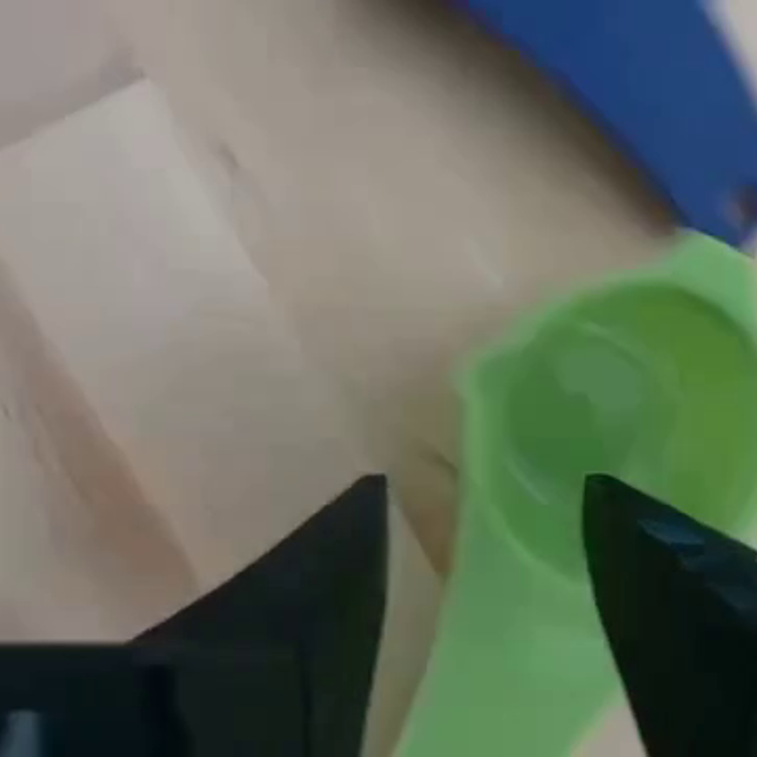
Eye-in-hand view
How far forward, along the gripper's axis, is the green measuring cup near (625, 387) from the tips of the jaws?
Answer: 38mm.
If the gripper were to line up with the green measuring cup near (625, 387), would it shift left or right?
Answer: Right.
